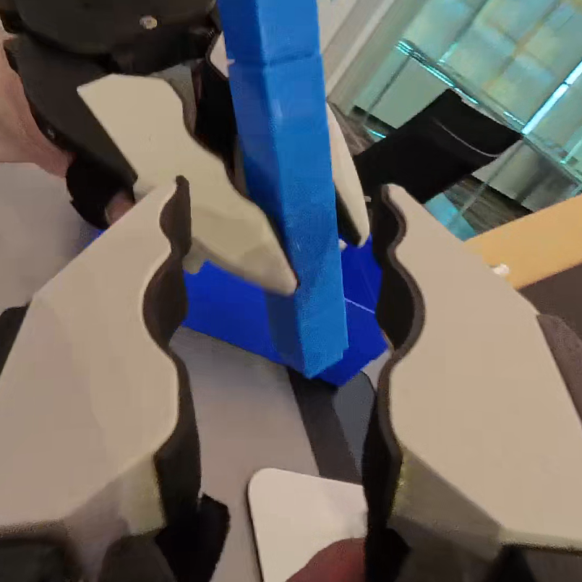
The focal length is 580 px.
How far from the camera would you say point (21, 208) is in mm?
513

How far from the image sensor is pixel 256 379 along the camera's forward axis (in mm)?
535

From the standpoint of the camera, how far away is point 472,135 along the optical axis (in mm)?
1357

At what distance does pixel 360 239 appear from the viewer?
0.596 feet

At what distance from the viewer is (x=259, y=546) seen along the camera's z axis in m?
0.403

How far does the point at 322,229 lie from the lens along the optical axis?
6.86 inches

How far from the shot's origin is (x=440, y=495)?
0.227ft

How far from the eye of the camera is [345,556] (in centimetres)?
28.7

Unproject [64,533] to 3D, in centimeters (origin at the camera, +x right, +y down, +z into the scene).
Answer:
(-2.4, 2.5, 6.4)

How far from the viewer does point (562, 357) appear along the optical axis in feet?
0.283
